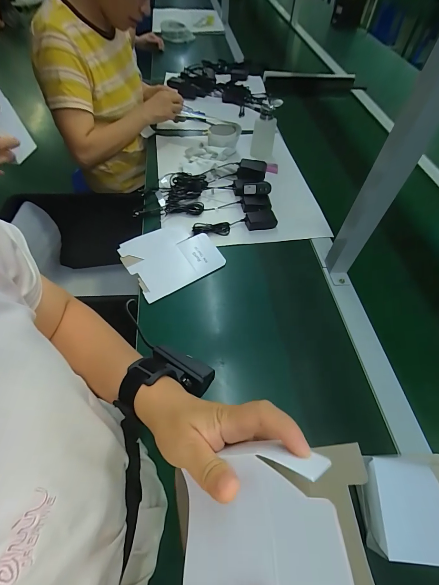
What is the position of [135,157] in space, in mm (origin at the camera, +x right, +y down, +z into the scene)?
(-276, -447, 935)

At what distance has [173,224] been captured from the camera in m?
0.688

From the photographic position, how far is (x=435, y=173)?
0.691 meters

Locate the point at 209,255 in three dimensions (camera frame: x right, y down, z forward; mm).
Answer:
(-23, -84, 634)

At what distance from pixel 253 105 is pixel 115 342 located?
1.078 metres

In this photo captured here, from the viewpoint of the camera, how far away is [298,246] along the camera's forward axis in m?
0.666

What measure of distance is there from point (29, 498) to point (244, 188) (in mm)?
690

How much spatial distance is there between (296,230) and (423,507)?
0.545 meters

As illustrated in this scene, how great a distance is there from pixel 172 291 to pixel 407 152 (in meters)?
0.459

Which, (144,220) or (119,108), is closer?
(144,220)

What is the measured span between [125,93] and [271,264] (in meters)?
0.662

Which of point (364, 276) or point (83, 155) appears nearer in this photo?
point (364, 276)

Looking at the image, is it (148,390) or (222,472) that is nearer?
(222,472)

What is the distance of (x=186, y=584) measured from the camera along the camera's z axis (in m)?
0.187

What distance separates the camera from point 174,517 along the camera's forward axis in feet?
1.128

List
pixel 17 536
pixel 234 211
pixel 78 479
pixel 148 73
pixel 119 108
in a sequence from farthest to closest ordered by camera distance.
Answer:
pixel 148 73 → pixel 119 108 → pixel 234 211 → pixel 78 479 → pixel 17 536

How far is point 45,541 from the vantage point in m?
0.159

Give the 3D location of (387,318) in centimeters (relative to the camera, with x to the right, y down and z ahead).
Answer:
(39.0, 6.1, 65.8)

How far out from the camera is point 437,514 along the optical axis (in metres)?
0.344

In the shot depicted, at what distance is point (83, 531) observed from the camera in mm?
188

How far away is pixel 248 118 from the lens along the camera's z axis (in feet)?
3.375

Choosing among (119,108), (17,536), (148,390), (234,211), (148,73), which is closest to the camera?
(17,536)

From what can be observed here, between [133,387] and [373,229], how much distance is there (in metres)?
0.514
